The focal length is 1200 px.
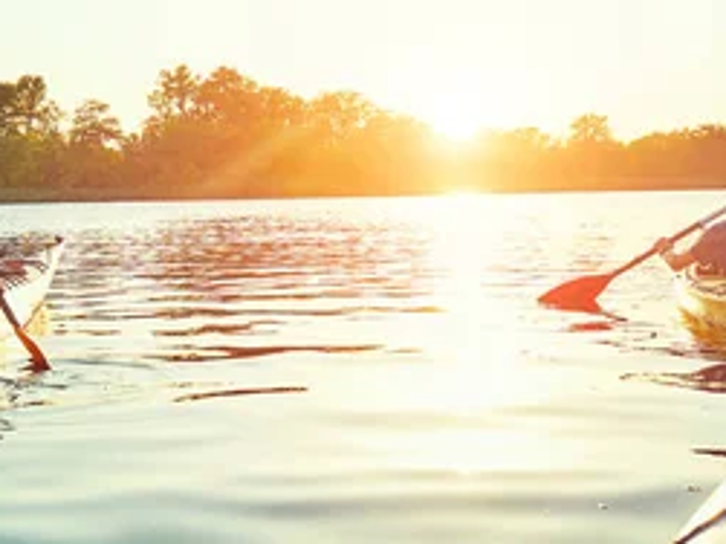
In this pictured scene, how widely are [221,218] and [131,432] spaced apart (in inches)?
1664

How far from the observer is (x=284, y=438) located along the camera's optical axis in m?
7.25

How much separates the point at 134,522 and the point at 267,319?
26.3 feet

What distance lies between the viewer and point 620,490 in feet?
19.8

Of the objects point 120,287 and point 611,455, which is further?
point 120,287

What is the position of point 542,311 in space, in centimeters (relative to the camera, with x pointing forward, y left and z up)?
(1442, -208, -45)

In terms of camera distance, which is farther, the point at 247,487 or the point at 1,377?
the point at 1,377

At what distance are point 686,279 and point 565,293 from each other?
242 centimetres

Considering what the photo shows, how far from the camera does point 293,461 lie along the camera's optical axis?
21.9 feet

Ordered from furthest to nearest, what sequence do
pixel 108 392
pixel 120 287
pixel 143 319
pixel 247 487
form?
pixel 120 287
pixel 143 319
pixel 108 392
pixel 247 487

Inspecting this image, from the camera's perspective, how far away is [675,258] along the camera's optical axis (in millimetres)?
12953

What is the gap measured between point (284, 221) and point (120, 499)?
4008 cm

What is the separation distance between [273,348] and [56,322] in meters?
3.60

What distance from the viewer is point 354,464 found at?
6.59m

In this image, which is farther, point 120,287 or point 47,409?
point 120,287

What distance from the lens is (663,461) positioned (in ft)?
21.9

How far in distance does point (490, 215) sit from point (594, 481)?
4688 centimetres

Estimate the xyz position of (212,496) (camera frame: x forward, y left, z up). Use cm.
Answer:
(592, 75, -111)

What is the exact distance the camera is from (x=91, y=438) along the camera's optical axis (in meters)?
7.32

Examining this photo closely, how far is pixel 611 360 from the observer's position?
10.4 metres

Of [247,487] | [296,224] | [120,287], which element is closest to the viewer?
[247,487]

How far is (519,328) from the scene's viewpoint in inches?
502

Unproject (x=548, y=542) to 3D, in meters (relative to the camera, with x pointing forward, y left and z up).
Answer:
(5.18, -0.76, -1.13)
